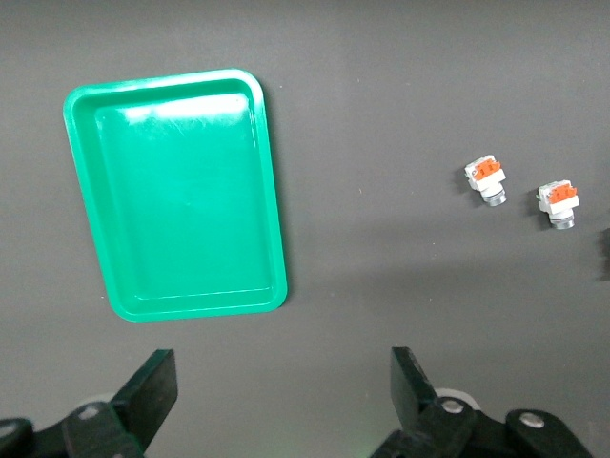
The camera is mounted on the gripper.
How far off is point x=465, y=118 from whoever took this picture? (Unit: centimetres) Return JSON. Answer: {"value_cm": 49.2}
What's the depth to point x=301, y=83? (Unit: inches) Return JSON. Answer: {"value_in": 19.2}
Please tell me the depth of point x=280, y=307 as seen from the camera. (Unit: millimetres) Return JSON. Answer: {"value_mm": 567}
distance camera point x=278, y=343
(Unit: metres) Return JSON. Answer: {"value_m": 0.582}
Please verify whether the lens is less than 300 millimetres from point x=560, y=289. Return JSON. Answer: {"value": false}
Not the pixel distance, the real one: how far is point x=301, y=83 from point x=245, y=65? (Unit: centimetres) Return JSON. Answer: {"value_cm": 7.8}
